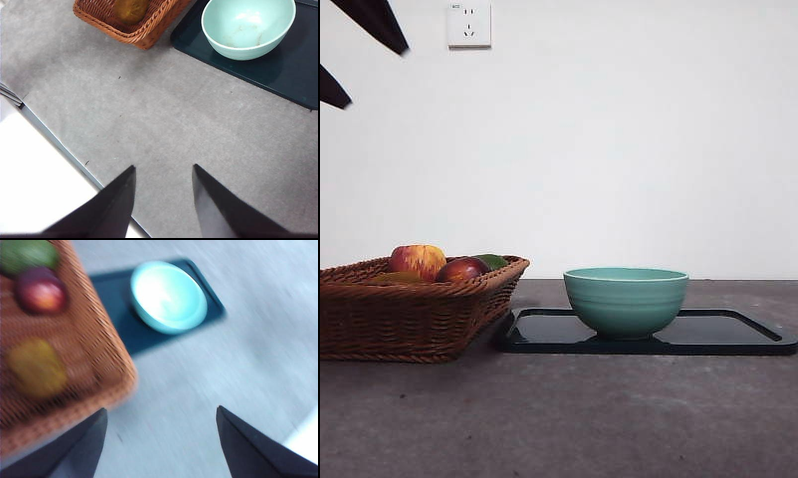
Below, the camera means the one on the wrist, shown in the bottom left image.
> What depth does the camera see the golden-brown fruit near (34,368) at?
It's roughly 24 centimeters from the lens.
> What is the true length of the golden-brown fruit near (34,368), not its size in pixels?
around 7 centimeters
